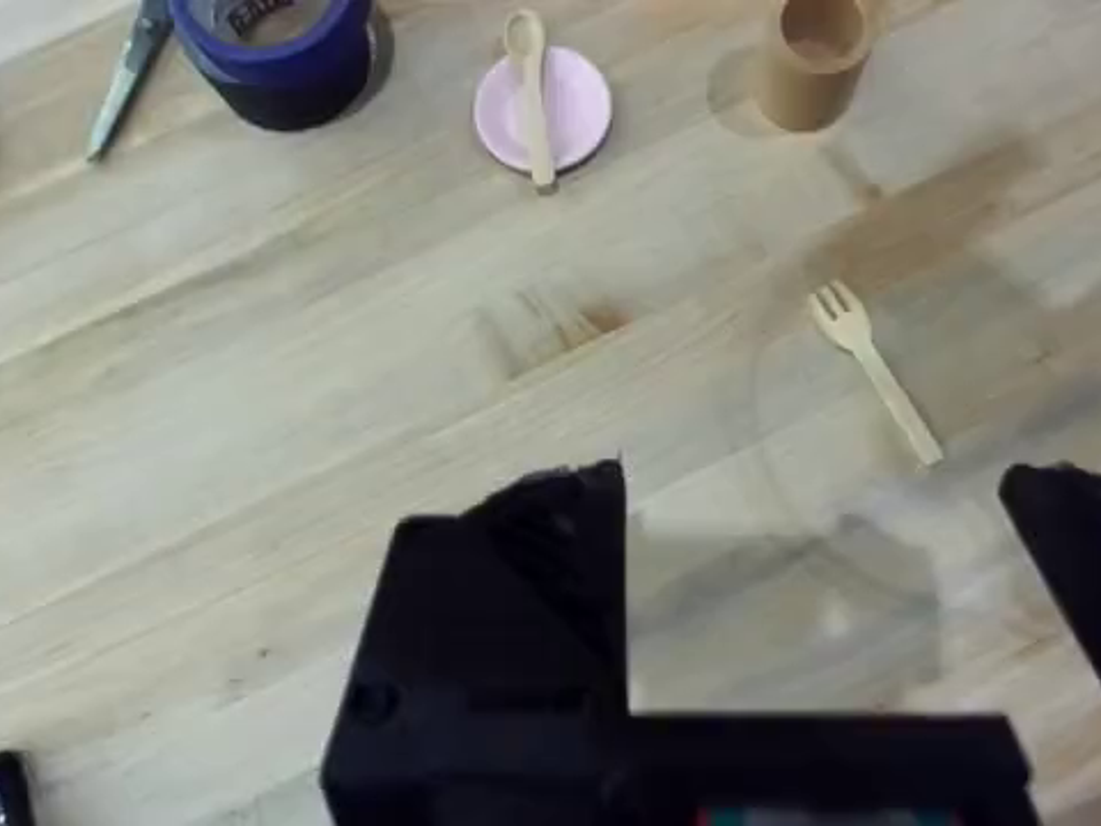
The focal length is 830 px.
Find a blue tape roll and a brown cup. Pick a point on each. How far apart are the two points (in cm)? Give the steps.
Blue tape roll: at (290, 83), depth ≈ 44.4 cm
Brown cup: at (820, 33), depth ≈ 46.3 cm
Offset in the image plane ≈ 28.8 cm
Depth offset = 46.3 - 44.4 = 1.9 cm
Straight-line distance = sqrt(offset in the image plane^2 + depth offset^2) = sqrt(28.8^2 + 1.9^2) = 28.9 cm
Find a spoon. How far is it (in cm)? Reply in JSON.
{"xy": [544, 173], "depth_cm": 46.7}
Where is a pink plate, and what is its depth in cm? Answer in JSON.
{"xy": [579, 99], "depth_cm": 48.5}
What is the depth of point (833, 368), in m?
0.460
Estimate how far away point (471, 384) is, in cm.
46.2
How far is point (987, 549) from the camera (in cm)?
44.0
